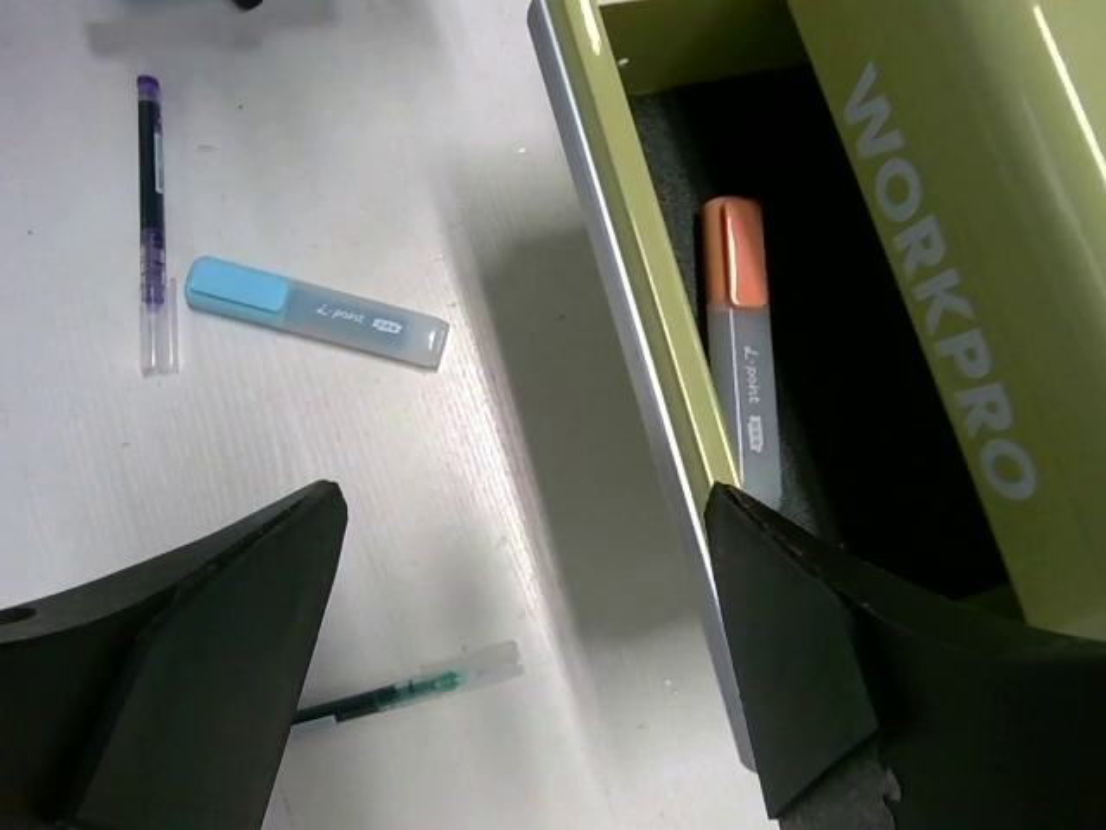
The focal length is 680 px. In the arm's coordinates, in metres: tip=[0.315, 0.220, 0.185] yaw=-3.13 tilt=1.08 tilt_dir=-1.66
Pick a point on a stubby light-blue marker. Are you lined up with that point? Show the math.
Stubby light-blue marker: at (228, 289)
Spot straight below the gripper: (475, 526)
Gap right in the picture: about -0.113 m
Gap up in the picture: about 0.102 m
Picture right, in the arm's axes = (cos(yaw), sin(yaw)) = (cos(-3.13), sin(-3.13)) = (-1.000, -0.012)
Picture up, in the arm's axes = (-sin(yaw), cos(yaw)) = (0.012, -1.000)
Move = gap right * picture right + gap up * picture up = -0.113 * (-1.000, -0.012) + 0.102 * (0.012, -1.000) = (0.114, -0.101) m
Target = tip + move = (0.315, 0.220) + (0.114, -0.101) = (0.429, 0.119) m
Distance to move = sqrt(0.114^2 + (-0.101)^2) = 0.152 m
Lined up (within 0.02 m)? 0.152 >= 0.02, so no
